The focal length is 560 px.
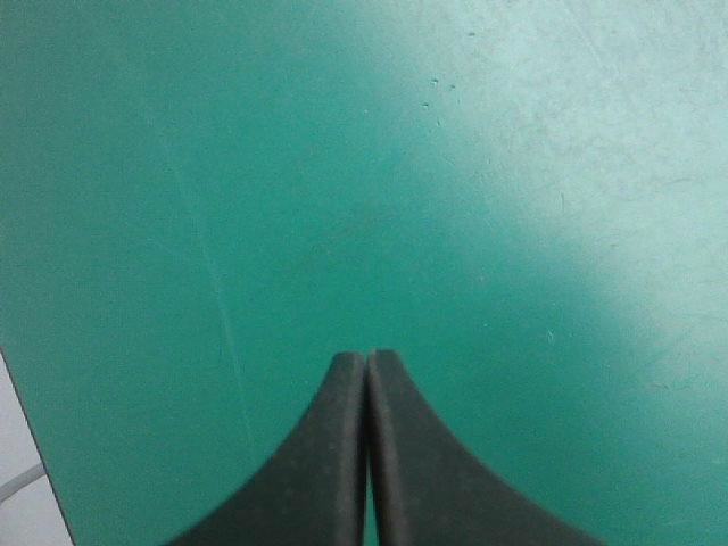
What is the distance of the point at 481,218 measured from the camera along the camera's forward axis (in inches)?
11.57

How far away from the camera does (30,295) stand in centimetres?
40.7

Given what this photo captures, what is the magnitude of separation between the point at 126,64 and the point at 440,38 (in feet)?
0.69

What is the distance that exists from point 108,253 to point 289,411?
6.50 inches

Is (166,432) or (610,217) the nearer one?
(610,217)

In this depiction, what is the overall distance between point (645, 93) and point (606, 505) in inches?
7.79

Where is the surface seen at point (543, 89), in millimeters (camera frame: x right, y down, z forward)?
(92, -78, 283)

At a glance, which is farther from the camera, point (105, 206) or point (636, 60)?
point (105, 206)

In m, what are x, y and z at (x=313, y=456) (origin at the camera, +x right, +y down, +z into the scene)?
(-0.006, 0.029, 0.078)

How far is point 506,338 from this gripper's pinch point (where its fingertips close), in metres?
0.19

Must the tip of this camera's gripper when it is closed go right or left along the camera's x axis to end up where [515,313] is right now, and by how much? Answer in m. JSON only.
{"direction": "right", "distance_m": 0.079}

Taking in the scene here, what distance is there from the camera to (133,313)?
37.5 centimetres

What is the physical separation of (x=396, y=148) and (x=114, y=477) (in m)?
0.29

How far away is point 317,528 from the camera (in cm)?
6.1

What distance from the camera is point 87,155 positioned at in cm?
38.7

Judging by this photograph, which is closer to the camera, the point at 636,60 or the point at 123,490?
the point at 636,60

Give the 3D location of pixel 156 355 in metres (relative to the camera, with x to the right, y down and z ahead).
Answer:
(-0.132, 0.072, 0.369)

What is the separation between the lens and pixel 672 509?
0.868 ft

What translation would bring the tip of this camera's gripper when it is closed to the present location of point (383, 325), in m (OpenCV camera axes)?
(0.012, 0.014, 0.193)

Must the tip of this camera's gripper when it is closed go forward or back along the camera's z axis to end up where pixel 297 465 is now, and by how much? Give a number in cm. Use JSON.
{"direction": "back", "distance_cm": 4.4}

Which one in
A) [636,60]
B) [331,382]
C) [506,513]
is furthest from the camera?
[636,60]

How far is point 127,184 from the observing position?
376mm

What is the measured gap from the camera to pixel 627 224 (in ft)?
0.89

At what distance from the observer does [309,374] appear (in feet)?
1.08

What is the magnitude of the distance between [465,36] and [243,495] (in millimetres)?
275

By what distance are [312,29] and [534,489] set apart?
0.28 meters

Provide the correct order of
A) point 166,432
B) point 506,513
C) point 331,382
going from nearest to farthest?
point 506,513 < point 331,382 < point 166,432
